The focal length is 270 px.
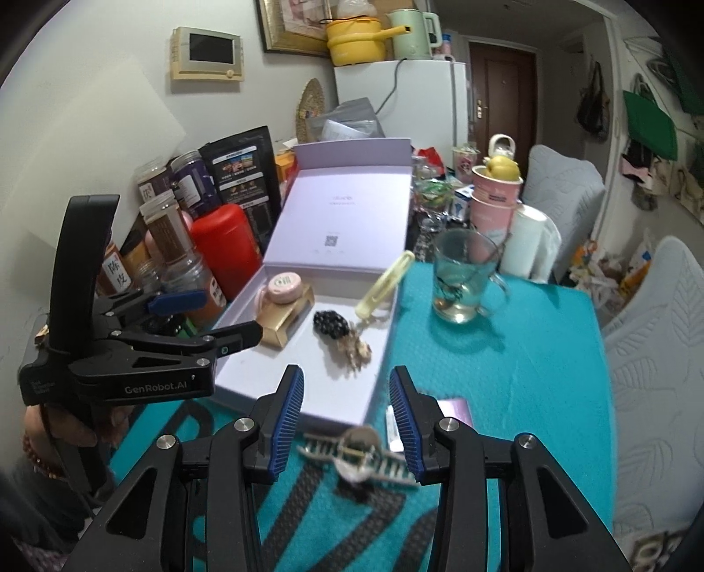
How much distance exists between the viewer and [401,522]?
18.5cm

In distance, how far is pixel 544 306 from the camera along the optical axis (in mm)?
346

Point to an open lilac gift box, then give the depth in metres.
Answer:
[323,392], 0.306 metres

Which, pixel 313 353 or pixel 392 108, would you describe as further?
pixel 392 108

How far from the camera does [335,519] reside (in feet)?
0.64

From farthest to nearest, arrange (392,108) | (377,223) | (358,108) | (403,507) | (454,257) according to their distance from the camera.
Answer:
(392,108) → (358,108) → (377,223) → (454,257) → (403,507)

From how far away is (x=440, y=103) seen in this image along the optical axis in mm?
758

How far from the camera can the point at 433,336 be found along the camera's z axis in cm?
35.1

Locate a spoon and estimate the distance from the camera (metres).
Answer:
(485,262), 0.289 metres

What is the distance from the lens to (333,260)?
0.40 m

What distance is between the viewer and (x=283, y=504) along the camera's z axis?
0.687 feet

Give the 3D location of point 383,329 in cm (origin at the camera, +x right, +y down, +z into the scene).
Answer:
(5.0, 4.0, 36.7)

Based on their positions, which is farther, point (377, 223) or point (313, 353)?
point (377, 223)

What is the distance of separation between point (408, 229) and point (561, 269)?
377mm

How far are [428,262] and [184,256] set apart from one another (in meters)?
0.42

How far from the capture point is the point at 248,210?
47.0 centimetres

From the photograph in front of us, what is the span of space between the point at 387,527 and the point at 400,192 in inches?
17.93

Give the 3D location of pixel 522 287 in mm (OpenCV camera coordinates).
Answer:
(294, -21, 383)

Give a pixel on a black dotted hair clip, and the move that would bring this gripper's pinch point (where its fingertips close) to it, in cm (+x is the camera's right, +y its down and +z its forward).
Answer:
(331,324), offset (-1.8, -0.8, 18.1)
